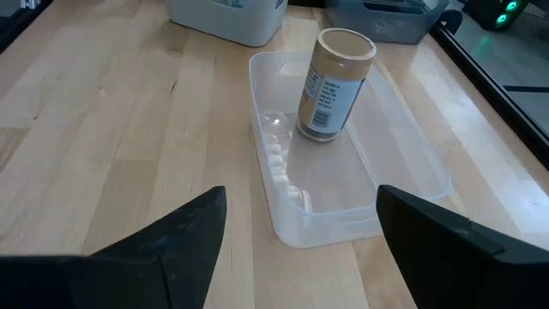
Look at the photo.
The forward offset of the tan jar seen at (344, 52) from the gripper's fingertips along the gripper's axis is 19.1 cm.
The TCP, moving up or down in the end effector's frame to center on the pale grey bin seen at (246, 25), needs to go 9.2 cm up.
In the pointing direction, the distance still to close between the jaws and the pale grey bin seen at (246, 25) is 37.1 cm.
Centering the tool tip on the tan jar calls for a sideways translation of 5.7 cm right.
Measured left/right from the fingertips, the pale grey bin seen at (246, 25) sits 5.4 cm left.
